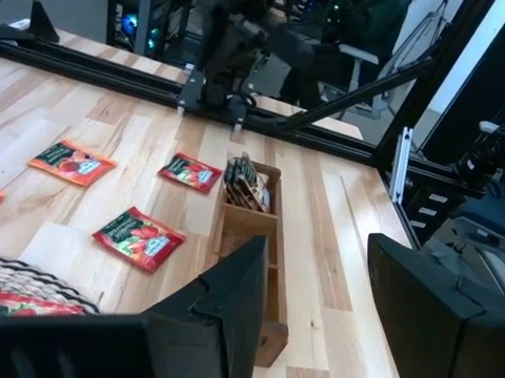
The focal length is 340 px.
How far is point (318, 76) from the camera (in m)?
1.869
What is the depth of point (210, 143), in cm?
58.1
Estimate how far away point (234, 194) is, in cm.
40.1
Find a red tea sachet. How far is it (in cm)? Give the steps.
Location: (136, 236)
Endpoints: (111, 221), (168, 255)
Apparent size = √((168 − 111)² + (255 − 221)²) = 66 px
Actual size ≈ 7.5 cm
Distance = focal length × actual size / apparent size = 340 × 7.5 / 66 = 38.6 cm
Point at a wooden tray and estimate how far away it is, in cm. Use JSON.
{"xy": [241, 224], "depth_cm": 40.9}
